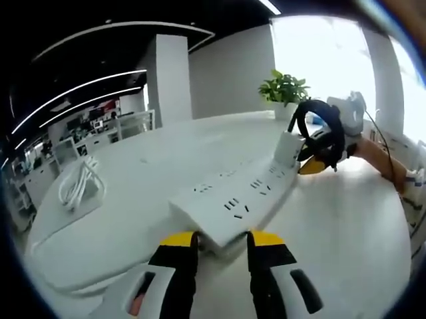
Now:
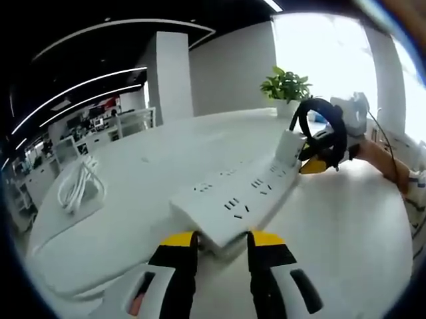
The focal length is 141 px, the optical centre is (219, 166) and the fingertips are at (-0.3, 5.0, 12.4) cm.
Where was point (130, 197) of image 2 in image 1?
[129, 195]
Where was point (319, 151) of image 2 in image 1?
[318, 152]
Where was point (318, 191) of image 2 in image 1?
[317, 191]
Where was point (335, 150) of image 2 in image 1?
[333, 150]
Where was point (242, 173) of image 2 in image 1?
[242, 174]
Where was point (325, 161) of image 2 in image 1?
[324, 162]
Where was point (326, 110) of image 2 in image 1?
[324, 111]
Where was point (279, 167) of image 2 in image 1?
[278, 168]
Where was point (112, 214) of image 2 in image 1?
[112, 212]
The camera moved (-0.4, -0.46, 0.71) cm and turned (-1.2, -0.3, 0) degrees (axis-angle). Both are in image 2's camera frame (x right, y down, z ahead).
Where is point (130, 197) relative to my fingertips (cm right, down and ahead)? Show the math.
Same point in image 1: (129, 195)
Lens distortion: too large to triangulate
Depth ≈ 18.8 cm
Right of the camera ≈ -14.3 cm
Down from the camera ≈ 4.9 cm
From the fingertips = (right, down, depth) − fingertips = (-14.3, 4.9, 18.8) − (-0.3, 5.0, 12.4) = (-14.0, -0.1, 6.4) cm
Would closing now pinch that exact spot? no
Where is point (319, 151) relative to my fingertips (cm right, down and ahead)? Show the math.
Same point in image 1: (318, 152)
Lens distortion: too large to triangulate
Depth ≈ 19.4 cm
Right of the camera ≈ 16.9 cm
Down from the camera ≈ -2.5 cm
From the fingertips = (right, down, depth) − fingertips = (16.9, -2.5, 19.4) − (-0.3, 5.0, 12.4) = (17.2, -7.5, 7.0) cm
Would closing now pinch that exact spot? no
